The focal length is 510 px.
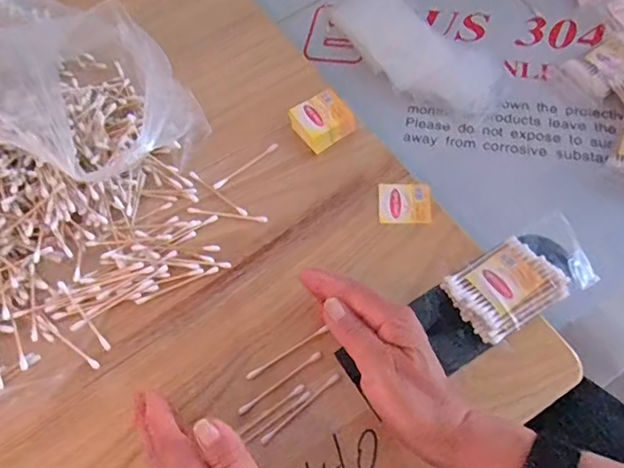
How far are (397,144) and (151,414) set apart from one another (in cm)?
35.7

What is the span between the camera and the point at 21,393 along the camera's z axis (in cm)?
38.5

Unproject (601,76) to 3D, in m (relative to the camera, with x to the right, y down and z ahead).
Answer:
(0.300, -0.163, 0.532)

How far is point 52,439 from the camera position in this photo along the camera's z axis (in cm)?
37.3

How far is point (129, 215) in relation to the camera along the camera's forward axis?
0.445 m

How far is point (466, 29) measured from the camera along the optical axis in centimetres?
59.2

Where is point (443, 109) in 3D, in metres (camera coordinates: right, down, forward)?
(0.140, -0.132, 0.547)

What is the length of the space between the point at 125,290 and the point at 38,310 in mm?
70

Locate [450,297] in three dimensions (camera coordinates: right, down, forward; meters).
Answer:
(0.107, 0.049, 0.396)

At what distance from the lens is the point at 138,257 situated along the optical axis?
0.423m

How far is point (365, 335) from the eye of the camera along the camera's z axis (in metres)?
0.321

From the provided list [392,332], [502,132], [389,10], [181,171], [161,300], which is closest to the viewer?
[392,332]

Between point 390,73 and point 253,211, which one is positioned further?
point 390,73

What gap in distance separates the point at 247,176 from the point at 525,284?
9.85 inches

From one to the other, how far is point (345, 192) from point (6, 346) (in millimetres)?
299

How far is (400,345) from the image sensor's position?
306 millimetres

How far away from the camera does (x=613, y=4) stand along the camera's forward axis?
56.5 cm

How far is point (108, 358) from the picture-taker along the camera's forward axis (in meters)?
0.398

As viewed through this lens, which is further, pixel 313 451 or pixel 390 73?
pixel 390 73

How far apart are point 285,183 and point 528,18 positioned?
36.8 centimetres

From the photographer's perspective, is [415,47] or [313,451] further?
[415,47]

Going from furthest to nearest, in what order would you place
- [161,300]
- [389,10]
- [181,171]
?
[389,10] → [181,171] → [161,300]

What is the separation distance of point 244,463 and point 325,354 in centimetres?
11.3
